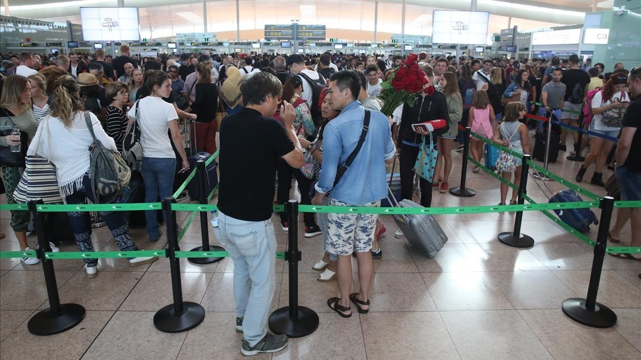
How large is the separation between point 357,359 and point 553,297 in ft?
6.28

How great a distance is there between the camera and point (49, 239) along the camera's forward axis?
4719 millimetres

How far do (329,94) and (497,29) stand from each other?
67.8m

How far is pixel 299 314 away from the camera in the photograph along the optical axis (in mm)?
3396

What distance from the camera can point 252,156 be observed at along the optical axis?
2523mm

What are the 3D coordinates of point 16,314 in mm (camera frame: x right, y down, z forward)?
(-2403, 1061, 3514)

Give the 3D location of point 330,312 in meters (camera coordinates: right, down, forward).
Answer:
(0.08, 1.05, 3.53)

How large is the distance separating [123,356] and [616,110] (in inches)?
280

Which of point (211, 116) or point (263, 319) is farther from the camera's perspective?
point (211, 116)

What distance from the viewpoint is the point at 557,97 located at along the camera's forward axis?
880 cm

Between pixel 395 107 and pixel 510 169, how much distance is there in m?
2.49

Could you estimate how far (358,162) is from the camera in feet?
10.1

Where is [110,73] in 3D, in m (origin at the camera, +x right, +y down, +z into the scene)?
(-4.93, -2.50, 10.45)

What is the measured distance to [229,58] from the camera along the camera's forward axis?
14.1m

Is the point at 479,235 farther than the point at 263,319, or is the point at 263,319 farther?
the point at 479,235

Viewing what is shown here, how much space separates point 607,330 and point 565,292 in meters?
0.54

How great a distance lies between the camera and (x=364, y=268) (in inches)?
133

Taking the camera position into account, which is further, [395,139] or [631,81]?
[395,139]

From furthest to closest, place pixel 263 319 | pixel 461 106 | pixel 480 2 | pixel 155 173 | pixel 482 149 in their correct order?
pixel 480 2 > pixel 482 149 > pixel 461 106 > pixel 155 173 > pixel 263 319

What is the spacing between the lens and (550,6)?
51.0 m

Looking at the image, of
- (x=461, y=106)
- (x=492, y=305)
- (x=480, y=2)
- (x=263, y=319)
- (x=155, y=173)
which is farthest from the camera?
(x=480, y=2)

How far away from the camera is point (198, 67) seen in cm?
815

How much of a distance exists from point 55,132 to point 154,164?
3.13ft
